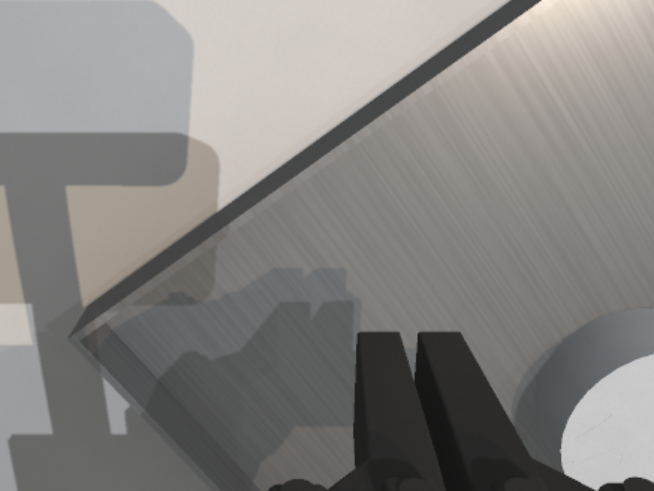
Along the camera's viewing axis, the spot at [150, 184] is 195 mm out.
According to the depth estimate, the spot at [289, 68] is 186 mm from the camera.
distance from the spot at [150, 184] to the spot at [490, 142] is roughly 89 mm
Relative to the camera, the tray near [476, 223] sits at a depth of 199 mm.
